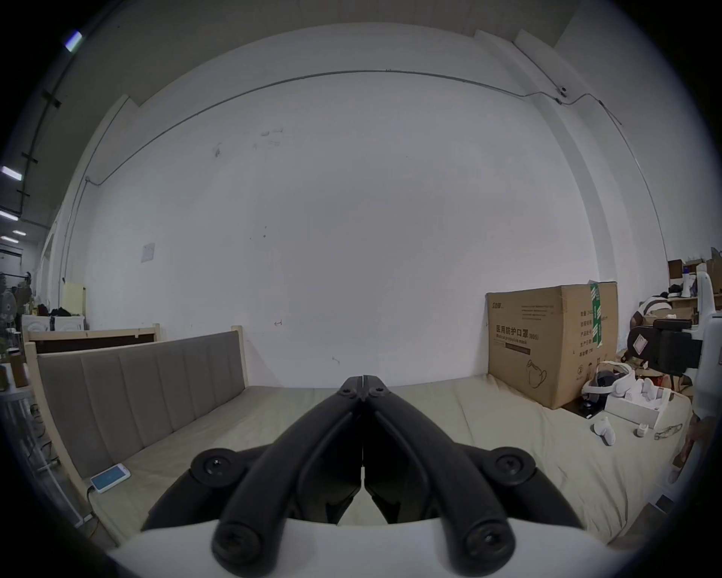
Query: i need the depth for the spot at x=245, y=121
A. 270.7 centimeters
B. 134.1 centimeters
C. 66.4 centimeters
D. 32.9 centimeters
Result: B.
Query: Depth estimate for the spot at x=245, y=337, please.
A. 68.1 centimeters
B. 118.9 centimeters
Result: B.
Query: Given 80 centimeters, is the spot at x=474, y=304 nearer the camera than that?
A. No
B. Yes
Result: A.
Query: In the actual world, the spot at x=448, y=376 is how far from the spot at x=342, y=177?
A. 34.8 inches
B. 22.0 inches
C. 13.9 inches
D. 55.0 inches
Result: D.
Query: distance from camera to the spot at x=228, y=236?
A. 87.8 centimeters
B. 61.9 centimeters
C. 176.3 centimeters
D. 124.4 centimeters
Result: D.
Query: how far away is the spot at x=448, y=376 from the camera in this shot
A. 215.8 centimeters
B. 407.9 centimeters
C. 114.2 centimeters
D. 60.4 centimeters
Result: C.
